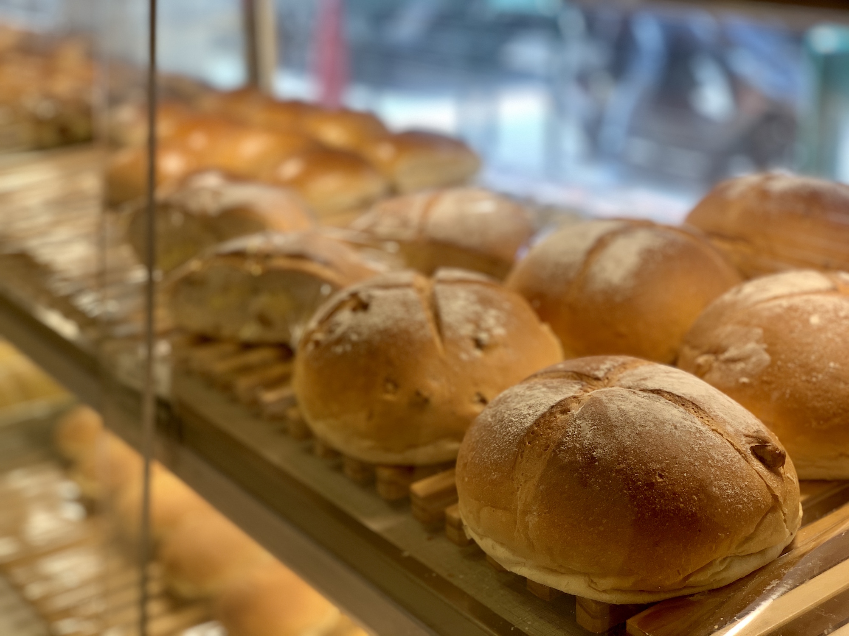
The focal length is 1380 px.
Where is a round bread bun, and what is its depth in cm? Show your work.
Position in the image: (625, 483)
Edges: (456, 463), (798, 501)
Size in pixels = sqrt((798 - 456)**2 + (501 - 463)**2) = 344 px
True size ~ 14.0 cm
Distance from the camera = focal length * true size / size in pixels = 1380 * 14.0 / 344 = 56.2 cm
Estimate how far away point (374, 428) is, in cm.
64.8
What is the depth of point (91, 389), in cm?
82.1
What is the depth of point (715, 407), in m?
0.578
